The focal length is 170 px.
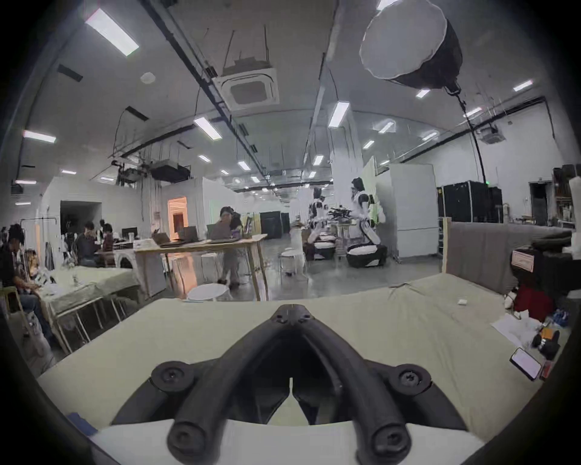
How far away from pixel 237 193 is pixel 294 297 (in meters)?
7.553

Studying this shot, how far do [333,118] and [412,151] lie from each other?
17.631 ft

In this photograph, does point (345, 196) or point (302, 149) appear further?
point (302, 149)

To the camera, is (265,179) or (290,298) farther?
(265,179)

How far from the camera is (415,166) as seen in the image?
97.44 inches

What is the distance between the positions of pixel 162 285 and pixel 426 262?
14.372 feet

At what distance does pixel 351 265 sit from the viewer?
2829mm

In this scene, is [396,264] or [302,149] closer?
[396,264]

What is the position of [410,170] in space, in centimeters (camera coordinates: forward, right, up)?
(250.2, 216.6, 113.3)

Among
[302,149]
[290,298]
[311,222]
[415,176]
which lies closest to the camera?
[290,298]

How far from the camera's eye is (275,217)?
8.046 m

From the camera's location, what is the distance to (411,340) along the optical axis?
0.416 meters

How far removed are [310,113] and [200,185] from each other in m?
5.059

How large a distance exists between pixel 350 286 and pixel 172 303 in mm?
1973

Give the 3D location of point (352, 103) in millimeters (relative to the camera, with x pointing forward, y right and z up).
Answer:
(4783, 2200, 4604)

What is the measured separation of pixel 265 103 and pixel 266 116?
11.026ft

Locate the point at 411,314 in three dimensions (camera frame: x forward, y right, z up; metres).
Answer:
(0.568, 0.513, -0.348)

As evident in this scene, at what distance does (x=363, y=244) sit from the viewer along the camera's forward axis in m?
2.926

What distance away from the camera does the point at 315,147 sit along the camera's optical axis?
21.546 ft

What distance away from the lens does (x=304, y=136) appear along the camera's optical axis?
6.869 metres

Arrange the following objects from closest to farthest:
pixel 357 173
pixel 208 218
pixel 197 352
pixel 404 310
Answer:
pixel 197 352, pixel 404 310, pixel 357 173, pixel 208 218

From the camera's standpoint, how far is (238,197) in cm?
844.6

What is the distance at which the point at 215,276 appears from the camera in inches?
99.86
